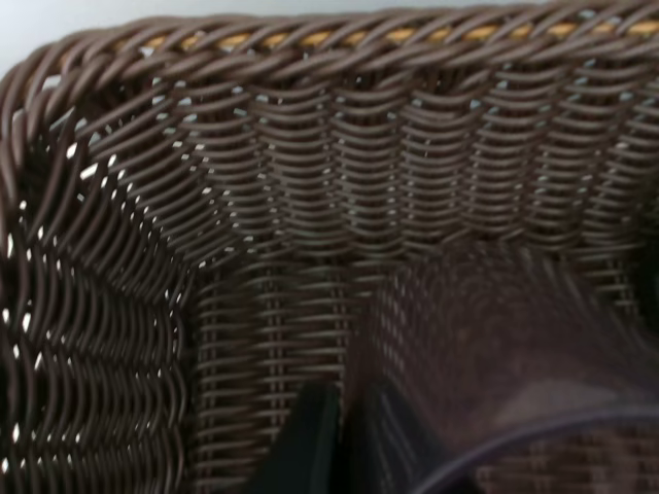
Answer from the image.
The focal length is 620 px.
What's the depth to pixel <419, 25>? Give it in centimetres.
Estimated at 15.5cm.

Compute the depth of pixel <238, 134> in camera coordinates. Give it in centimetres.
About 17.7cm from the camera.

Now find how far pixel <80, 311> is from pixel <238, 134>. Give it in centimetres.
That's roughly 6.5cm.

Give me the depth of pixel <584, 113>. Give it in centimetres.
Close to 17.7cm.

Work out how far pixel <80, 311> is from the camera's viewpoint. Give it in centimetres.
About 17.0cm from the camera.

From where the camera is, is pixel <195, 258> the more distant one compared to pixel <72, 206>? Return a boolean.
true

What's the depth to pixel <148, 412>? Give it in centimetres.
It's about 20.3cm away.

Report the point-to-point distance between pixel <148, 412> and pixel <72, 206>. Give it in centimetres.
Around 7.4cm.

